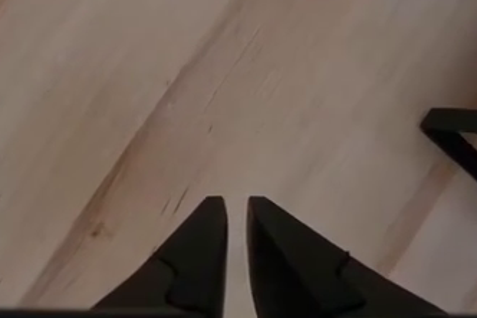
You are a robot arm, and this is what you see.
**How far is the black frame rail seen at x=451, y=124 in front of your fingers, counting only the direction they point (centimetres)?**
9.9 centimetres

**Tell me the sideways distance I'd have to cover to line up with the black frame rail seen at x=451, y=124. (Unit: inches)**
4.1 inches right

